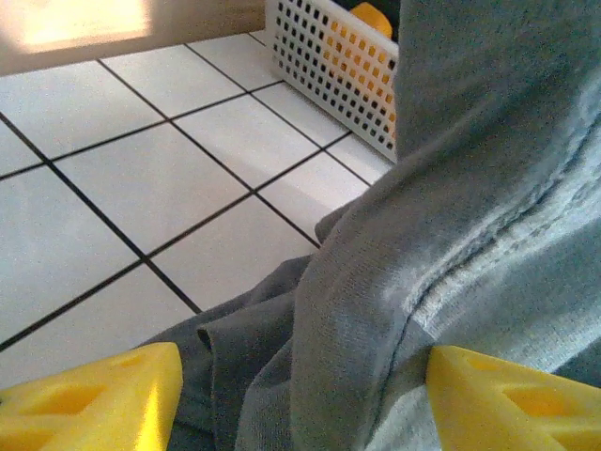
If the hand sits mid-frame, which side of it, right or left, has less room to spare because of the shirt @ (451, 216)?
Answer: right
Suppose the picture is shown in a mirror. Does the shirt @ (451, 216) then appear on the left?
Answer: yes
